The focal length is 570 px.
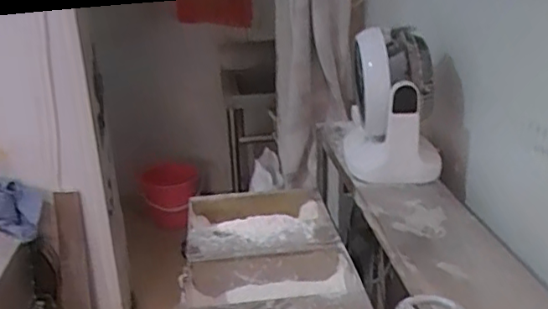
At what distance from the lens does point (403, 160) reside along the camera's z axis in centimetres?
107.8

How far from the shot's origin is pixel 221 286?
1.050m

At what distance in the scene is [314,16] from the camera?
5.747ft

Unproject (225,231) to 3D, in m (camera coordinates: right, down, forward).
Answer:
(-0.095, 0.151, 1.118)

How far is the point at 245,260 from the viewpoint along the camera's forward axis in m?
1.043

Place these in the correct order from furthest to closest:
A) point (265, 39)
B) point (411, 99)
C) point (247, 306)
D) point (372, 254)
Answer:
point (265, 39), point (372, 254), point (411, 99), point (247, 306)

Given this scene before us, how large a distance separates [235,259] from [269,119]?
1.790 metres

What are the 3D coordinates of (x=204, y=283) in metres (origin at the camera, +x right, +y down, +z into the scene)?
(-0.129, 0.237, 1.046)

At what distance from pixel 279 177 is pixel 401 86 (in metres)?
1.173

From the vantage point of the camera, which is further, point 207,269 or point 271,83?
point 271,83

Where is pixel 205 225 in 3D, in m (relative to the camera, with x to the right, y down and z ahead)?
(-0.146, 0.151, 1.215)

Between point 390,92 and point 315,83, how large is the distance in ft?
2.559

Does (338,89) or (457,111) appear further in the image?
(338,89)

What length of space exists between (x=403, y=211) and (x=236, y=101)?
1745mm

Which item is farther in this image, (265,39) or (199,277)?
(265,39)

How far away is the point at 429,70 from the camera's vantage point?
107.3 cm

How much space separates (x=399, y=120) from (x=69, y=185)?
1058 mm

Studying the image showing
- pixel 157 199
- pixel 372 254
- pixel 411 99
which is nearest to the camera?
pixel 411 99

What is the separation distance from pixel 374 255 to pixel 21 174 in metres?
1.022

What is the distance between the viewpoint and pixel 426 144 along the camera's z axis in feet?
3.580

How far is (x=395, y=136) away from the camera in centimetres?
107.5

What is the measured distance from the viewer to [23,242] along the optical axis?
165.7cm

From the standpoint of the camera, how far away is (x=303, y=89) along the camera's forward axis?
6.069ft
